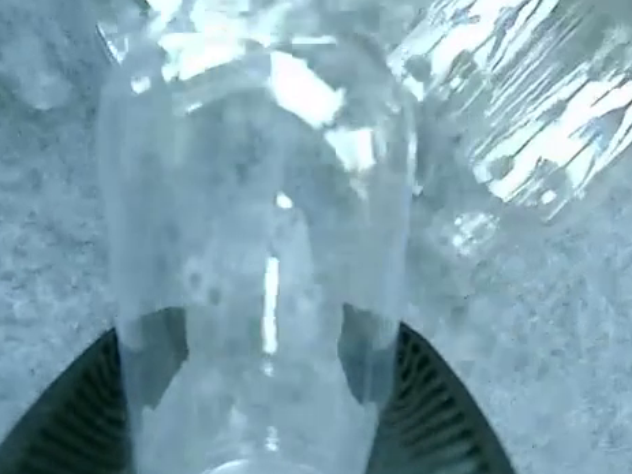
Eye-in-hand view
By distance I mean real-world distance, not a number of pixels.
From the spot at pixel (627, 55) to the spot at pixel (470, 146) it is 3 inches.
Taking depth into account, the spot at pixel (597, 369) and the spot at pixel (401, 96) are 5 inches apart.
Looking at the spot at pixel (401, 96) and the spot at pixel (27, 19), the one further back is the spot at pixel (401, 96).
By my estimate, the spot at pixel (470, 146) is 8 inches from the camera.
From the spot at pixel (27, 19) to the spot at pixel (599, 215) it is 8 inches.
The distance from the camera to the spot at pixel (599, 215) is 9 inches.
